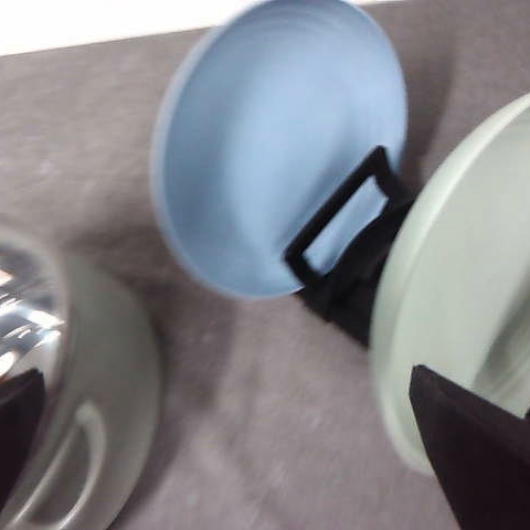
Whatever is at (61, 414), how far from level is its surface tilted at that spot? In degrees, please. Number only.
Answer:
65
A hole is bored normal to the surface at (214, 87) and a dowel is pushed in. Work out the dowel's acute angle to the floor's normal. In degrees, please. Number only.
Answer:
86
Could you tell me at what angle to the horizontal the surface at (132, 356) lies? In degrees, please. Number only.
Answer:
89
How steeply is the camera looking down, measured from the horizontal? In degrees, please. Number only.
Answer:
59
